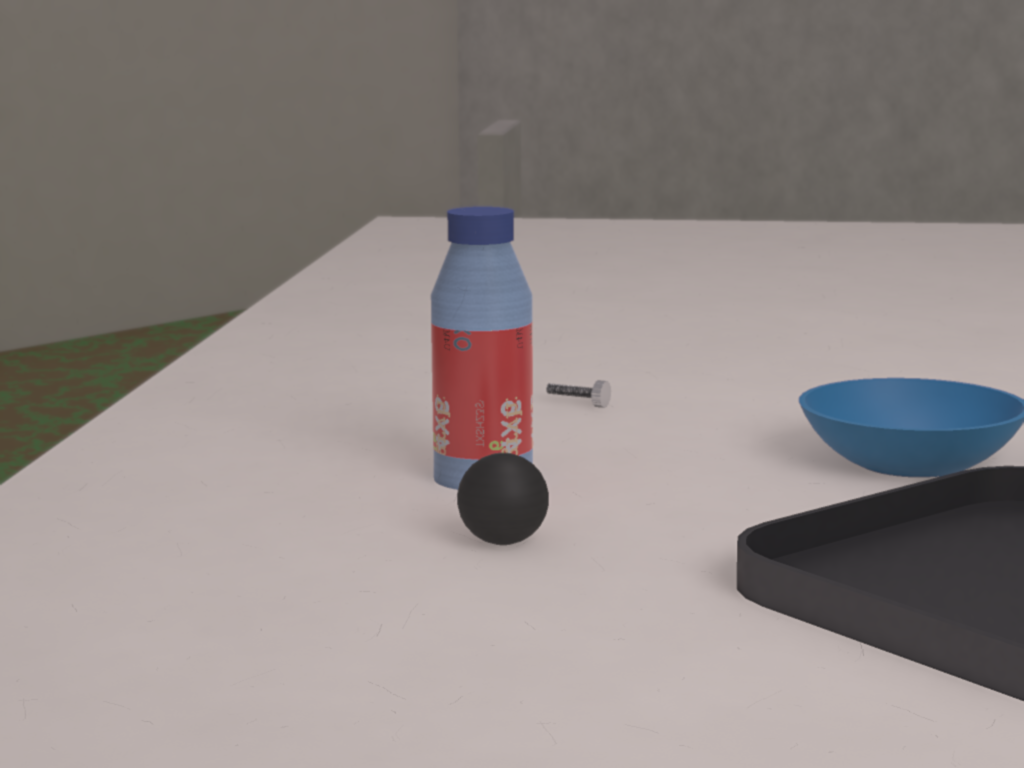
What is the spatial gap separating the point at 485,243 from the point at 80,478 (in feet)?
0.724

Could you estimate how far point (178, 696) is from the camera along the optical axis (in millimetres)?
657

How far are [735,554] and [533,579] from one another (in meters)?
0.087

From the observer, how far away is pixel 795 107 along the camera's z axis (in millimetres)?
4325

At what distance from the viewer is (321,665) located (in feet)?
2.244

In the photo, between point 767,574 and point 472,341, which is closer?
point 767,574

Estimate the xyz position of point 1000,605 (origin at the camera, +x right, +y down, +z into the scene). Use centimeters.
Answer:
(18.0, 8.1, 73.0)

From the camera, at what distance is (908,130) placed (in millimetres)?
4133

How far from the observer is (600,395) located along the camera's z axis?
3.418ft

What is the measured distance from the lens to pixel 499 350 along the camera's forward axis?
881 mm

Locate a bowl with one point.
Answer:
[913, 412]

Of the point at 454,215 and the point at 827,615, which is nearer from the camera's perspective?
the point at 827,615

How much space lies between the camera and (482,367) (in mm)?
881

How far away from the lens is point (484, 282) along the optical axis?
877 mm

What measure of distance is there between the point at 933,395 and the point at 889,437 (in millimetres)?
98

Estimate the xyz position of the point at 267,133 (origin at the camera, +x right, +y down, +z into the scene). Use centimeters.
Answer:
(-57.1, -58.5, 463.5)

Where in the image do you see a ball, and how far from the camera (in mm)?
(503, 498), 796 mm

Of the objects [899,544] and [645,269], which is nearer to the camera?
[899,544]

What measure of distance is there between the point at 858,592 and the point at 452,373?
0.822 ft
